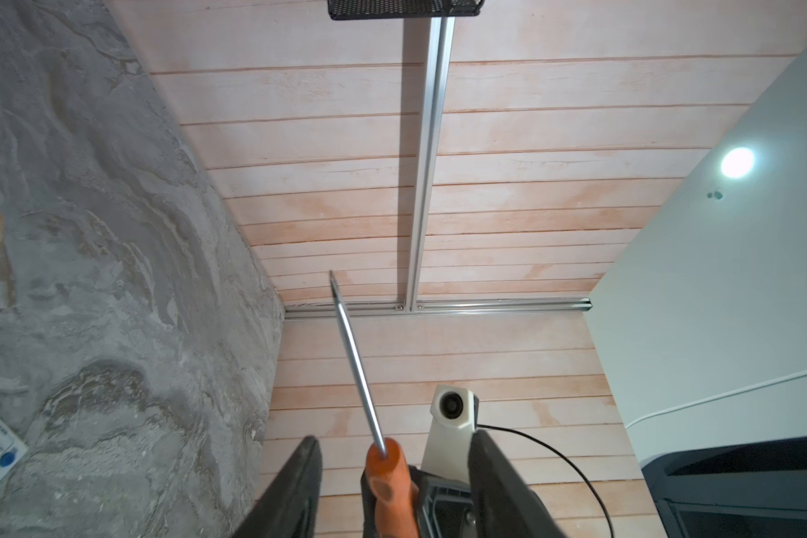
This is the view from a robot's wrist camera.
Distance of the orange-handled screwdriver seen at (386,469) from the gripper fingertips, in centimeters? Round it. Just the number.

7

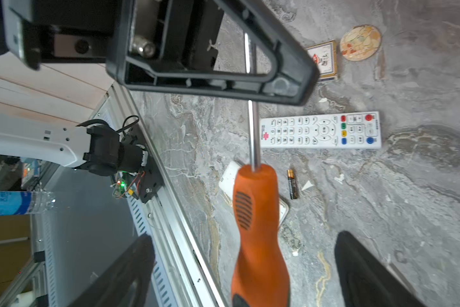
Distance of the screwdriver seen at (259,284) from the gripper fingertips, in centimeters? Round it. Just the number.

2

